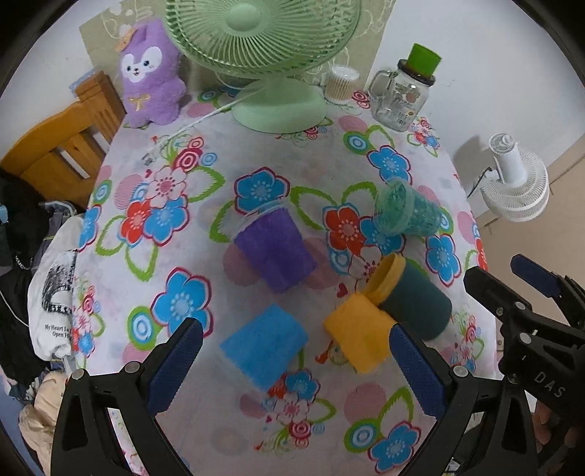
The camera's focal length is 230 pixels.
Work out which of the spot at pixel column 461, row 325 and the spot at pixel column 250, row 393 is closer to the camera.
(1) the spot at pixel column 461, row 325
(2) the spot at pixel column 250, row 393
2
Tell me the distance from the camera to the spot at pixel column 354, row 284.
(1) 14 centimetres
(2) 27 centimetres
2
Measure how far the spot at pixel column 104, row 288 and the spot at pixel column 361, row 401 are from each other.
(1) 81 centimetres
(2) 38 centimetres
2
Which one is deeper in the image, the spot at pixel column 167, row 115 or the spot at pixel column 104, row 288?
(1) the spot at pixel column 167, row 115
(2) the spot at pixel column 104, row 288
1
